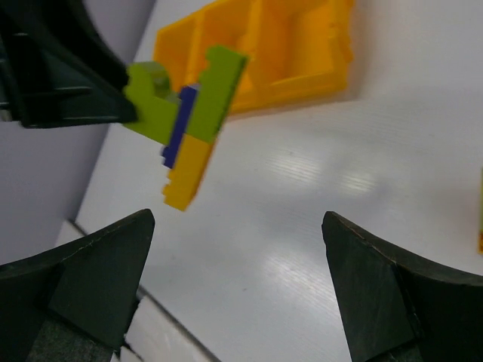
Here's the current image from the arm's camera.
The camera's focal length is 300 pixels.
Q1. Which of the gripper's sides, left or right, faces the lime green brick seen at [148, 90] from the wrist camera's view?
A1. left

Q2. After mirroring the image left-to-right, is the lime green brick seen at [148, 90] on the left or right side?
A2. right

